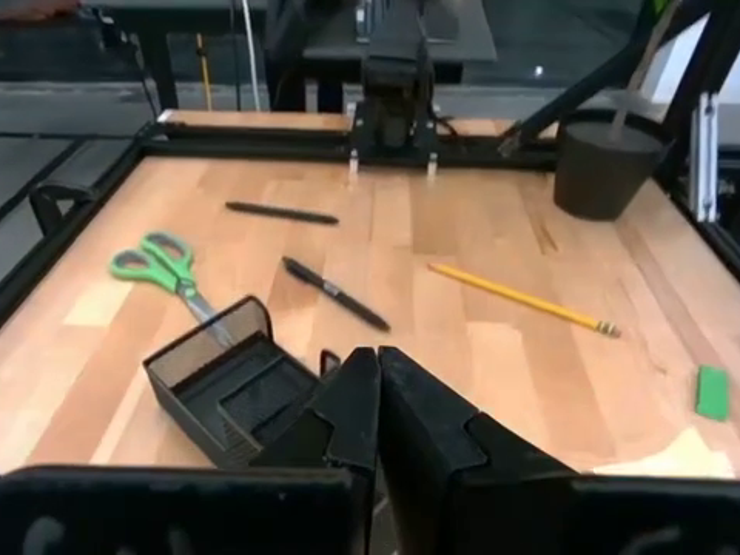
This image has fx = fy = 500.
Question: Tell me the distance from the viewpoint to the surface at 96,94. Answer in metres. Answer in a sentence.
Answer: The distance from the camera to the surface at 96,94 is 3.259m.

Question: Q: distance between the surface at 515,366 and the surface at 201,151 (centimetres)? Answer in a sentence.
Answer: Measured point to point, the surface at 515,366 and the surface at 201,151 are 52.9cm apart.

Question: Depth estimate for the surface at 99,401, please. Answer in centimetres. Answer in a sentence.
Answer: Along the camera's viewing axis, the surface at 99,401 is 38.3cm out.

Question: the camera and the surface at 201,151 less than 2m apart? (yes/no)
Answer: yes

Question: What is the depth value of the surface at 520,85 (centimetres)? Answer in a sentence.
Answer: Relative to the camera, the surface at 520,85 sits at a depth of 355.5cm.

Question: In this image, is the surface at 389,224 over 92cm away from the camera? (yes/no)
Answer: no

